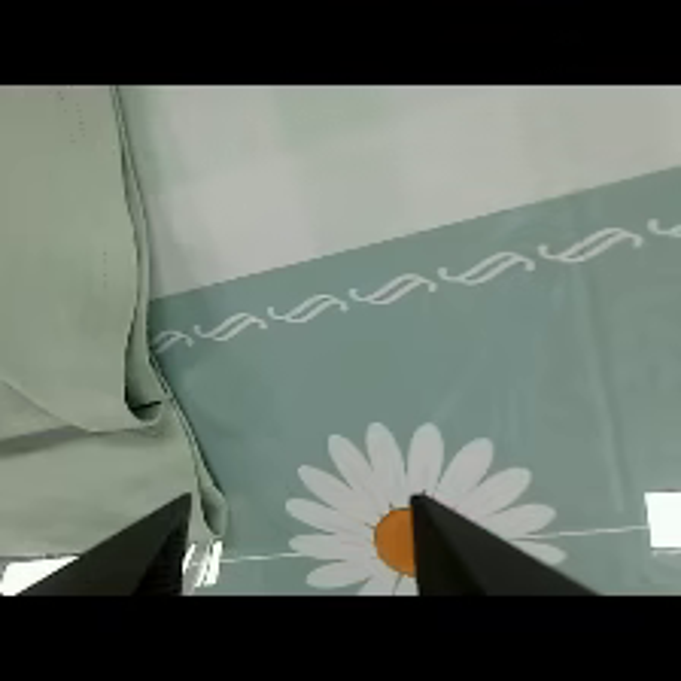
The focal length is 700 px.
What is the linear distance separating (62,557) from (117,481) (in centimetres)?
6.9

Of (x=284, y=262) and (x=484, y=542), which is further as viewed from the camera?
(x=284, y=262)

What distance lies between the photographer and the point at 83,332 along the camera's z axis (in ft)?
1.04

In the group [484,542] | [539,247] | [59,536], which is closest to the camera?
[484,542]

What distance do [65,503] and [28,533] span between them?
0.04m

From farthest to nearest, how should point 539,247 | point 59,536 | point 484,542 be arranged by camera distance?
1. point 59,536
2. point 539,247
3. point 484,542

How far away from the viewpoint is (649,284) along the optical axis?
0.24m

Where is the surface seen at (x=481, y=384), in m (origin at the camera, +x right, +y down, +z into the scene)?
(0.074, 0.002, 0.276)

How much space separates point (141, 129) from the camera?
0.880 feet

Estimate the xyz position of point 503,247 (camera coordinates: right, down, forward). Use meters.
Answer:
(0.075, -0.048, 0.253)

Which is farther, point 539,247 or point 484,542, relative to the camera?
point 539,247

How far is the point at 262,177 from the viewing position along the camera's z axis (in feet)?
0.87

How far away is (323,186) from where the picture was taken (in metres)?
0.26

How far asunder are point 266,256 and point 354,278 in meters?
0.04

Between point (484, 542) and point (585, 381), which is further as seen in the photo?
point (585, 381)

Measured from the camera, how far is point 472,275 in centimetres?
26.0

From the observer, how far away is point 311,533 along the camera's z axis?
329 millimetres

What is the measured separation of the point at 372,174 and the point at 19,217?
0.15 m

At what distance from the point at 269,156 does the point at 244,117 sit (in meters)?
0.02

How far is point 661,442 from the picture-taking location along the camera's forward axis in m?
0.27

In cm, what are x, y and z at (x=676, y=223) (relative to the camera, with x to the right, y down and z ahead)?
(12.8, -5.2, 23.6)

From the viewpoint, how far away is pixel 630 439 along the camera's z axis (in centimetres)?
26.9

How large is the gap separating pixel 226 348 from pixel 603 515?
0.560 feet
